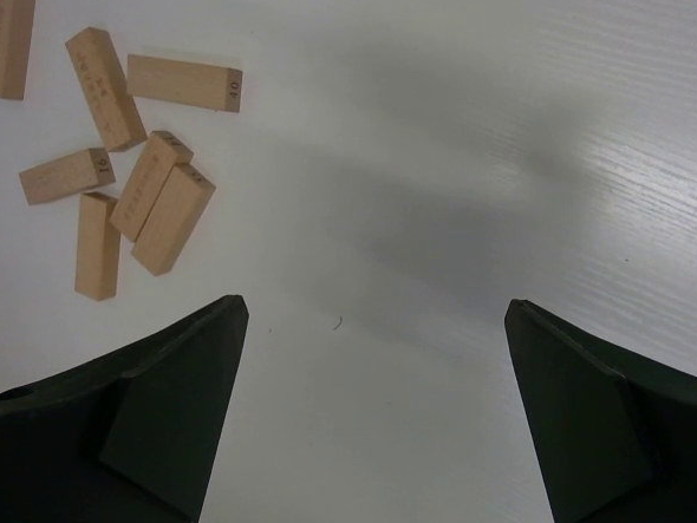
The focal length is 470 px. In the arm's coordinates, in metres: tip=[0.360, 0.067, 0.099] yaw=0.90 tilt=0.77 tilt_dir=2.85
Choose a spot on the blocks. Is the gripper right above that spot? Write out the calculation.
Blocks: at (174, 220)
Spot straight below the gripper: (444, 254)
Error right in the image ~ -0.170 m
Error up in the image ~ 0.015 m
Image right, in the arm's axes = (cos(yaw), sin(yaw)) = (cos(0.90), sin(0.90)) = (0.622, 0.783)
Image up, in the arm's axes = (-sin(yaw), cos(yaw)) = (-0.783, 0.622)
Move = error right * image right + error up * image up = -0.170 * (0.622, 0.783) + 0.015 * (-0.783, 0.622) = (-0.117, -0.124) m
Target = tip + move = (0.360, 0.067) + (-0.117, -0.124) = (0.243, -0.057) m
Distance to move = sqrt((-0.117)**2 + (-0.124)**2) = 0.170 m
Lined up (within 0.02 m)? 0.170 >= 0.02, so no
